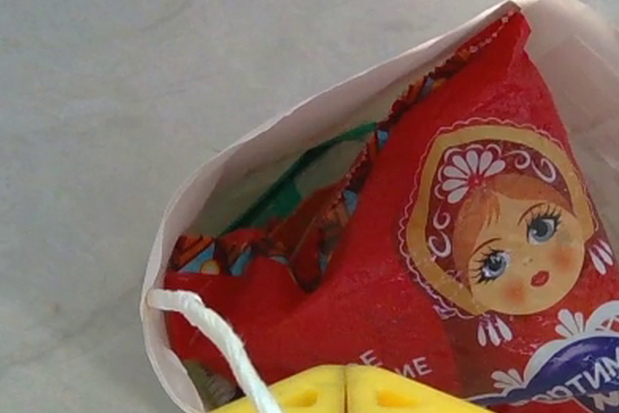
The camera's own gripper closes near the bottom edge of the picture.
[INFO] forward gap from the jaw tips along the approach axis to the large red packet seen at [478, 258]: 4.0 inches
[INFO] the large red packet seen at [478, 258] lateral position vs fingertips: right by 1.7 inches
